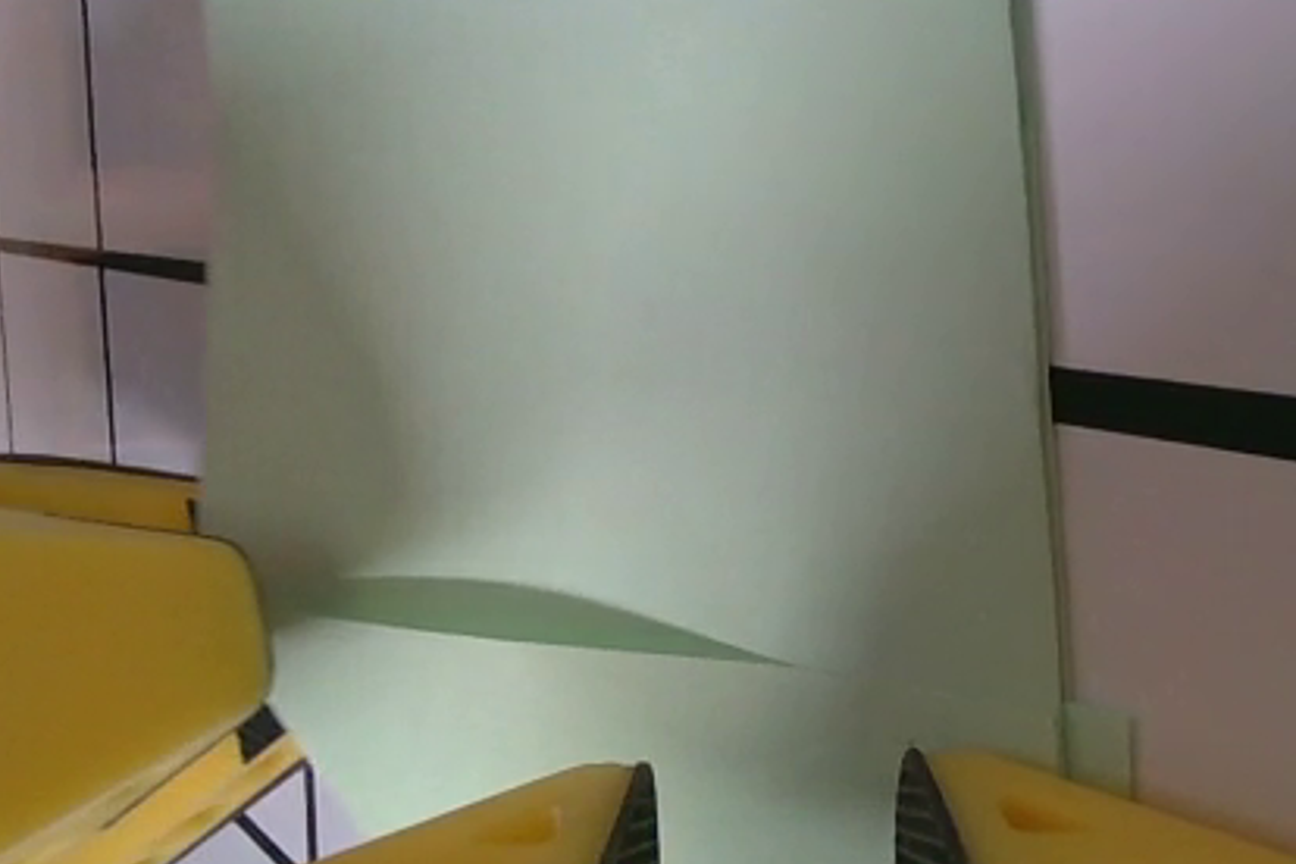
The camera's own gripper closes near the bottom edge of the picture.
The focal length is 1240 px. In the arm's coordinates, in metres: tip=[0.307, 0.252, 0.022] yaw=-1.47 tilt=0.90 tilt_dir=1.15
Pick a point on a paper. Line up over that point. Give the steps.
Paper: at (602, 167)
Where the gripper would land: (904, 774)
Error right in the picture ≈ -0.038 m
Error up in the picture ≈ 0.053 m
Picture right, in the arm's axes = (cos(yaw), sin(yaw)) = (cos(-1.47), sin(-1.47)) = (0.101, -0.995)
Picture up, in the arm's axes = (-sin(yaw), cos(yaw)) = (0.995, 0.101)
Move = error right × picture right + error up × picture up = -0.038 × (0.101, -0.995) + 0.053 × (0.995, 0.101) = (0.049, 0.043) m
Goal = tip + move = (0.307, 0.252) + (0.049, 0.043) = (0.356, 0.295) m
Length of the move = √(0.049² + 0.043²) = 0.065 m
Lined up before moving (within 0.02 m)? 0.065 ≥ 0.02, so no
